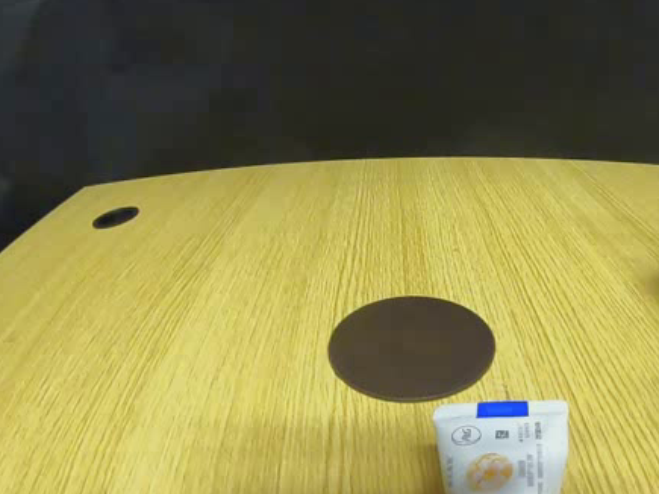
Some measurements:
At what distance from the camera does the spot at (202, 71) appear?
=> Approx. 58.6cm.
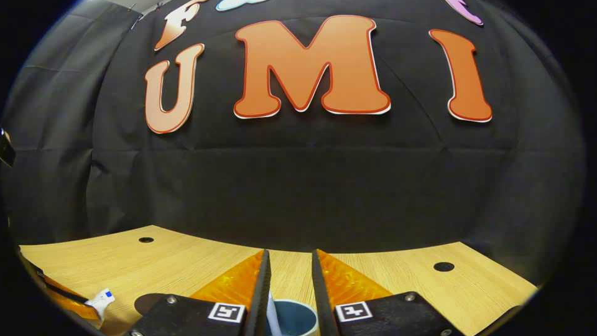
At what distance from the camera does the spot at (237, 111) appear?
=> Approx. 45.5cm.
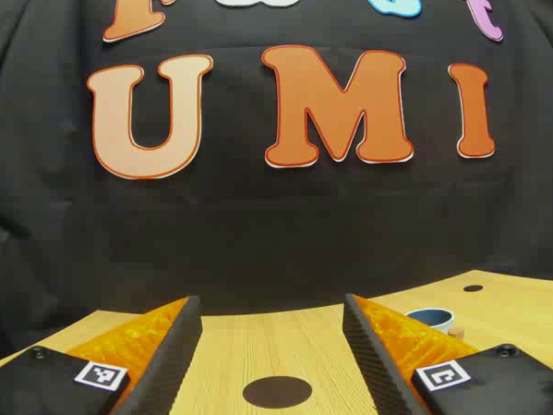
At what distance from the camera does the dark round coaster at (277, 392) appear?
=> Approx. 34.2cm.
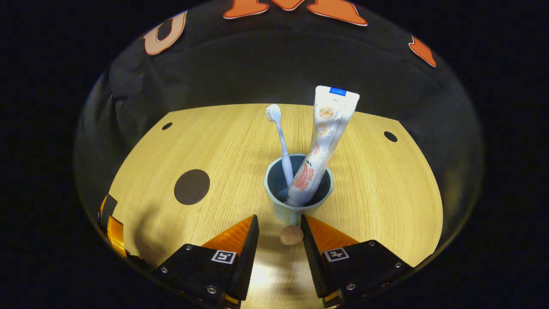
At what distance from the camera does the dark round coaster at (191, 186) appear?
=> Approx. 23.7cm.
